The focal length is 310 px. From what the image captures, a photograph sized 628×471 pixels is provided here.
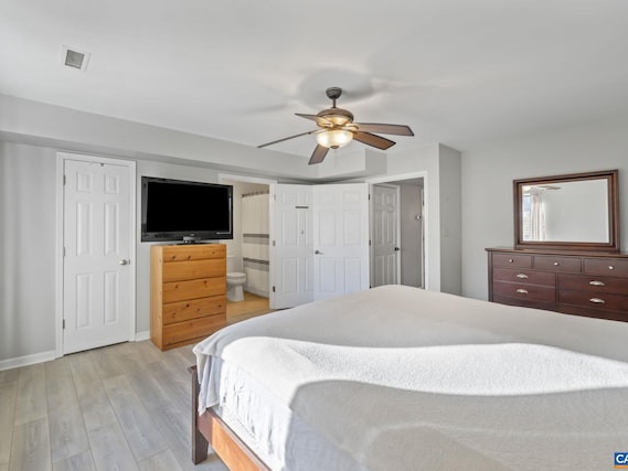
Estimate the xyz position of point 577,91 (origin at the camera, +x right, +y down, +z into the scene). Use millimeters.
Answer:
(2107, -1160, 2586)

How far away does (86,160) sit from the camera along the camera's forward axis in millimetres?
3084

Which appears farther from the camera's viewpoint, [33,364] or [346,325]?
[33,364]

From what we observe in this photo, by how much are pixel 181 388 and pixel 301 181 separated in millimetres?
3640

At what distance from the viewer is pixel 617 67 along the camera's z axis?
224 cm

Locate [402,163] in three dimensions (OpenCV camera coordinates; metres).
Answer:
(1.22, -1.00, 4.37)

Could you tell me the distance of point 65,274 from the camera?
2.97m

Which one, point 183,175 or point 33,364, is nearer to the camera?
point 33,364

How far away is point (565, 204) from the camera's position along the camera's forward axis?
3618mm

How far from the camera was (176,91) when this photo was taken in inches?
94.6

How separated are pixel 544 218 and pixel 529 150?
83cm

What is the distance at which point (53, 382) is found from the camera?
2.44m

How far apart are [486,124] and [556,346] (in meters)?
2.62

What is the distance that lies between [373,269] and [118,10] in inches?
164

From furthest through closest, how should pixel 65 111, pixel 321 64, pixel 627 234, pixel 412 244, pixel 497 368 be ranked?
pixel 412 244 → pixel 627 234 → pixel 65 111 → pixel 321 64 → pixel 497 368

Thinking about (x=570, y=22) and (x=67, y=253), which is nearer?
(x=570, y=22)

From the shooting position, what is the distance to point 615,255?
2.97m

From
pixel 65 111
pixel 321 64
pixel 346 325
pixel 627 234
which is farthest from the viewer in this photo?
pixel 627 234

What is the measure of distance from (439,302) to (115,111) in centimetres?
324

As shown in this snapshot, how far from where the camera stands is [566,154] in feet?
11.8

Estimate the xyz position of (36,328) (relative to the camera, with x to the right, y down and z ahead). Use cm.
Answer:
(-267, 89, 283)

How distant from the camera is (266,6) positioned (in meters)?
1.52

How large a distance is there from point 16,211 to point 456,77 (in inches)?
155
